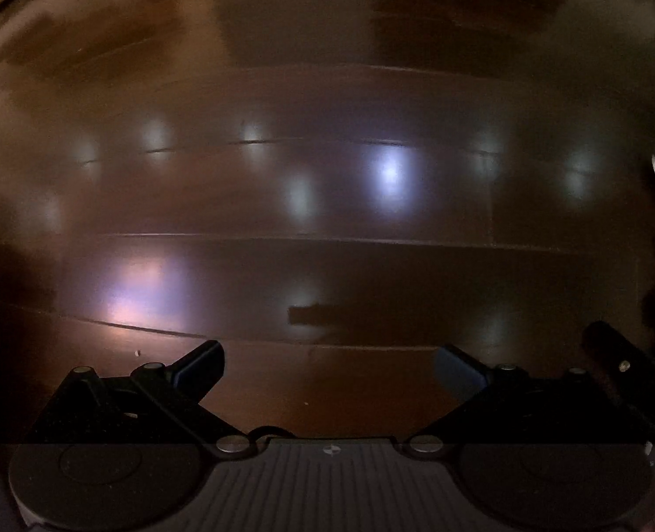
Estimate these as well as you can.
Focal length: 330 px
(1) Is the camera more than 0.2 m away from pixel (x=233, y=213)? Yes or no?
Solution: Yes
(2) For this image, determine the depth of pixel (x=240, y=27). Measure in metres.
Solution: 0.350 m
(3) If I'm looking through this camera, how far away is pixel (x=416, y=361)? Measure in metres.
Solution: 0.304 m
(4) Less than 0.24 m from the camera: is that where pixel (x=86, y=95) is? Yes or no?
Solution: No
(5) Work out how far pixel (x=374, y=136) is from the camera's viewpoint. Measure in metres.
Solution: 0.327 m
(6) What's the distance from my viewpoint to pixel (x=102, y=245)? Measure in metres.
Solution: 0.328 m
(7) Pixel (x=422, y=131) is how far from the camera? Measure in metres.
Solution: 0.327 m
